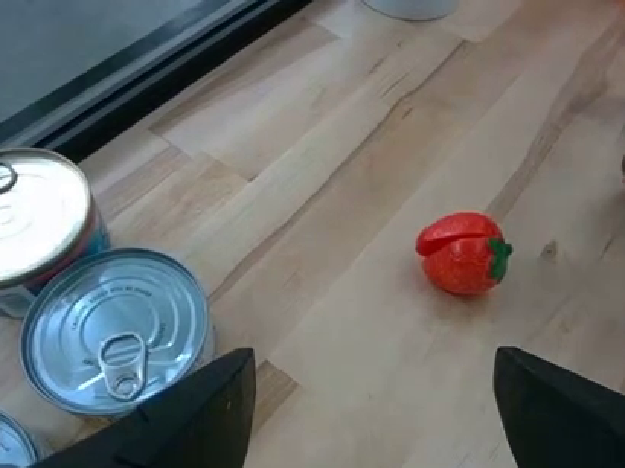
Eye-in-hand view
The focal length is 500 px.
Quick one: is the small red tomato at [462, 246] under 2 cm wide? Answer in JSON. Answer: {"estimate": false}
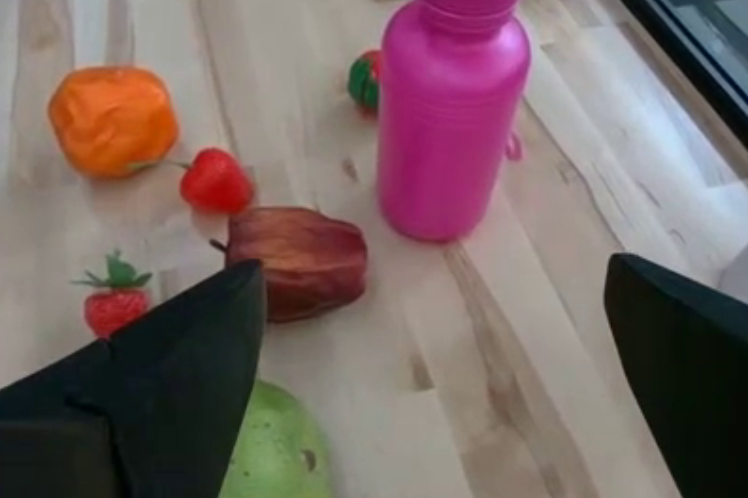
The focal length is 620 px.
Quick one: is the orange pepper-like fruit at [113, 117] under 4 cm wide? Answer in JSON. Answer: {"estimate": false}
